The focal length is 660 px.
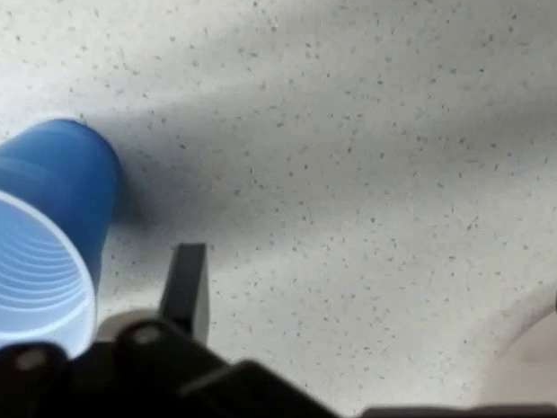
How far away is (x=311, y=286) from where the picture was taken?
1.196 feet

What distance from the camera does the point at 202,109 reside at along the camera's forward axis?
12.66 inches

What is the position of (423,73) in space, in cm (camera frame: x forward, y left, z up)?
(31.2, -6.8, 6.4)

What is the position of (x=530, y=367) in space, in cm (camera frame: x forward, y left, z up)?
(36.7, -13.8, -8.7)

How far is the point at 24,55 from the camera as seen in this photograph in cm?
31.2

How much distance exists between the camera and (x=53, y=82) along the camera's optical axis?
12.50 inches

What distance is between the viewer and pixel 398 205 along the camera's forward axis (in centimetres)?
34.2

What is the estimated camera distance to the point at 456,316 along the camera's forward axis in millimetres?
370

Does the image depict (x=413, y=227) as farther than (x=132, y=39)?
Yes

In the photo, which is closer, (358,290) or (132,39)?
(132,39)

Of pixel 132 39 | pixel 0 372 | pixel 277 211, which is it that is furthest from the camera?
pixel 277 211

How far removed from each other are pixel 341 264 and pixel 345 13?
13.3 centimetres

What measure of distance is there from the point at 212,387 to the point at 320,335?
0.29m

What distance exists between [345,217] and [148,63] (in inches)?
4.97

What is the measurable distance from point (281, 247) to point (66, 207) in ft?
0.47

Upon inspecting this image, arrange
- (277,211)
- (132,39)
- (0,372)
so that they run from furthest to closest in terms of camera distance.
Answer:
(277,211) > (132,39) > (0,372)

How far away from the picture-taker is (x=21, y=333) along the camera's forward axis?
275mm

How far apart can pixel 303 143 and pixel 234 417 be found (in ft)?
0.81

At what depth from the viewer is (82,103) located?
322 mm

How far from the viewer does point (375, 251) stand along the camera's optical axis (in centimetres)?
35.4

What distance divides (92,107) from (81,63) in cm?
2.2

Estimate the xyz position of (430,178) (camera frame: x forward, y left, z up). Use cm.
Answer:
(33.5, -7.7, 1.5)
